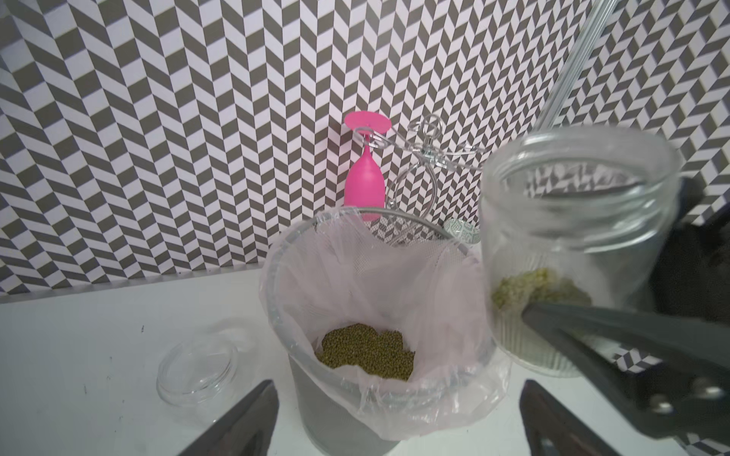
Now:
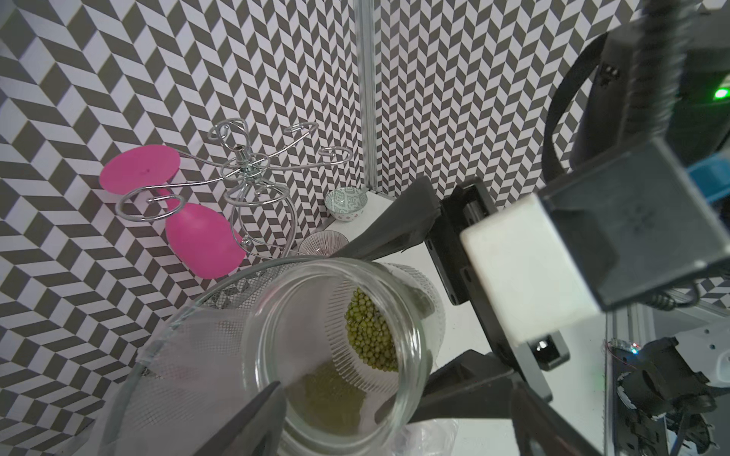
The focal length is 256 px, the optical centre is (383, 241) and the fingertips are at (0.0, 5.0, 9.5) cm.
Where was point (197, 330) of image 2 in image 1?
[346, 228]
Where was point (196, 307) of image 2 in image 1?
[355, 212]
